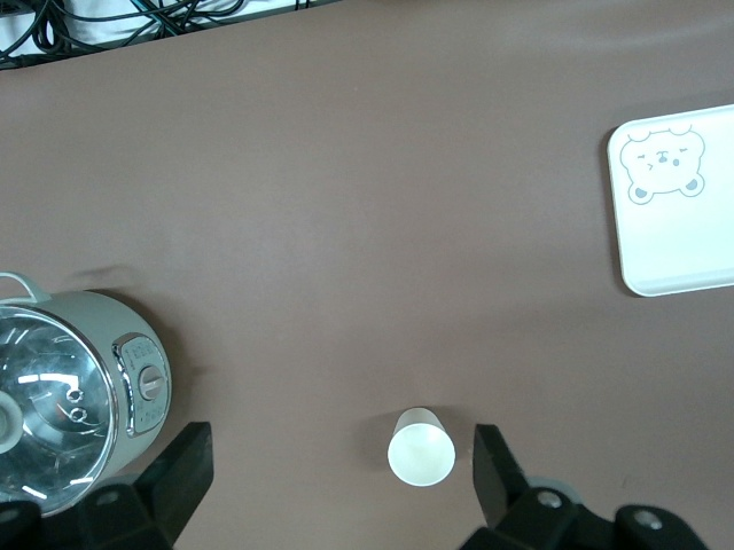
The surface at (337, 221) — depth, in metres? Somewhere near 0.590 m.
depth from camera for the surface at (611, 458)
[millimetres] Close to 585 mm.
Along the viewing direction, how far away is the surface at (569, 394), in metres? 0.584 m from the camera.
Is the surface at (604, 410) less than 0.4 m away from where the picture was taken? No.
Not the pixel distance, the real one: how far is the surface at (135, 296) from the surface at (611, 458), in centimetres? About 68.3 cm, straight-line.
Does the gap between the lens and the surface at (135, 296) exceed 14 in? Yes.
